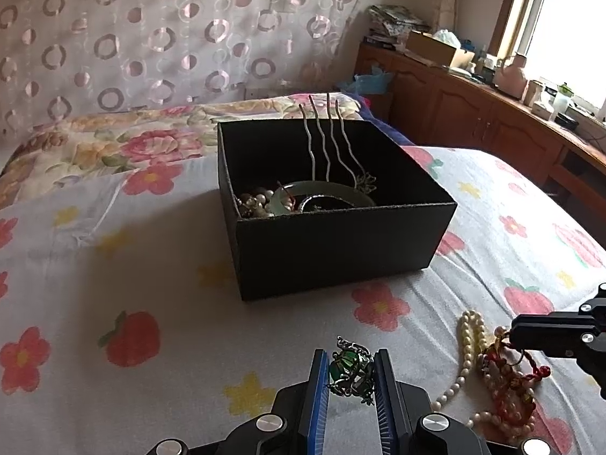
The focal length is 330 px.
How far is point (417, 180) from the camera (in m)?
0.214
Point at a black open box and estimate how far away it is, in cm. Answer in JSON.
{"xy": [337, 240], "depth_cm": 16.8}
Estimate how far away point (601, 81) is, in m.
1.122
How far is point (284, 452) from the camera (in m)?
0.072
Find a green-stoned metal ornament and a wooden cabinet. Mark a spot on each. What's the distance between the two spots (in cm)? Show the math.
Green-stoned metal ornament: at (350, 372), depth ≈ 12.0 cm
Wooden cabinet: at (483, 104), depth ≈ 128.6 cm
Difference across the image ≈ 102.7 cm
Depth difference = 128.6 - 12.0 = 116.6 cm
Total distance = sqrt(difference across the image^2 + depth difference^2) = sqrt(102.7^2 + 116.6^2) = 155.4 cm
